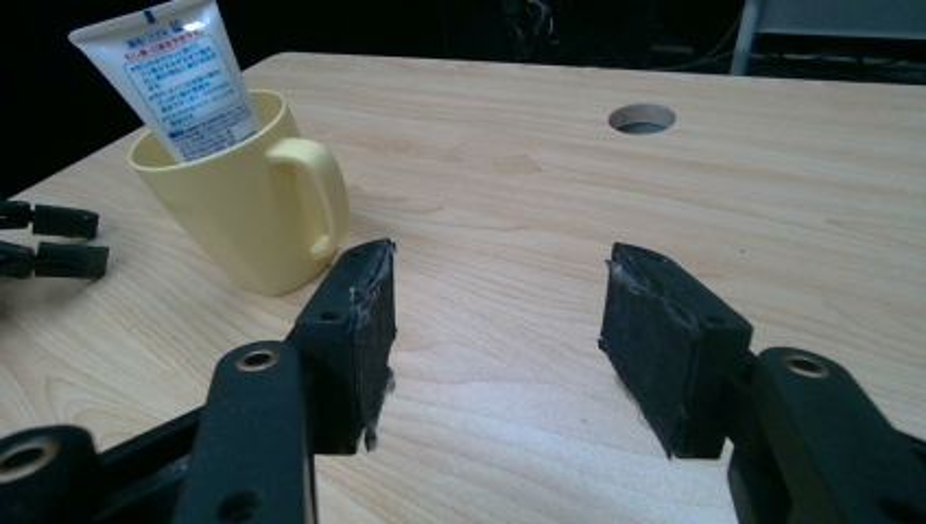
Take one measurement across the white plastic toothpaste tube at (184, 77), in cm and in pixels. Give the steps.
Physical span ≈ 5.3 cm
Opposite edges: (124, 99), (235, 59)
Span in the image = √((235 - 124)² + (99 - 59)²) = 118 px
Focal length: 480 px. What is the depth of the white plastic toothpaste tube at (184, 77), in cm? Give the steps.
Depth = focal length · physical span / span in the image = 480 · 5.3 / 118 = 21.6 cm
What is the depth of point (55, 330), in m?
0.312
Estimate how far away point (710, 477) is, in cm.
17.7
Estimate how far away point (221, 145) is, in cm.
24.1
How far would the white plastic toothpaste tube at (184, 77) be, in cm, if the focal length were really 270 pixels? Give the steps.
Depth = focal length · physical span / span in the image = 270 · 5.3 / 118 = 12.1 cm
